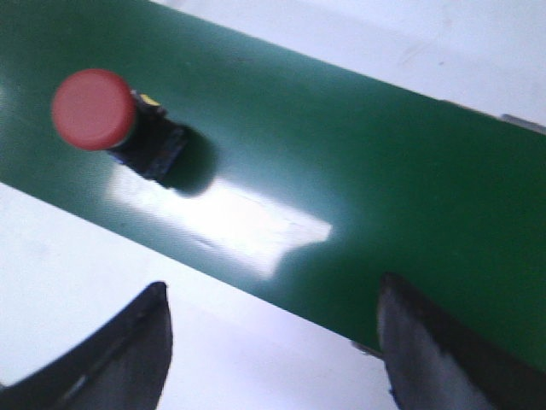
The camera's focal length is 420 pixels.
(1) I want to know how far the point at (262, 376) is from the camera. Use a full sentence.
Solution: From the lens, the point at (262, 376) is about 30.3cm away.
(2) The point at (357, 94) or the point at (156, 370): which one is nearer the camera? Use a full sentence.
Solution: Of the point at (357, 94) and the point at (156, 370), the camera is closer to the point at (156, 370).
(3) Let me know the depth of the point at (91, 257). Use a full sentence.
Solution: The distance between the camera and the point at (91, 257) comes out to 33.2cm.
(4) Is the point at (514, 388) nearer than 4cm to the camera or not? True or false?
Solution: False
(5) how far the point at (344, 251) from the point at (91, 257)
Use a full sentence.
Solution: Measured in 3D, the distance from the point at (344, 251) to the point at (91, 257) is 20.5cm.
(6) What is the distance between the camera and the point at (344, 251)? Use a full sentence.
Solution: The depth of the point at (344, 251) is 24.0cm.
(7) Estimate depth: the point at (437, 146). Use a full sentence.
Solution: Seen from the camera, the point at (437, 146) lies at a depth of 24.1cm.
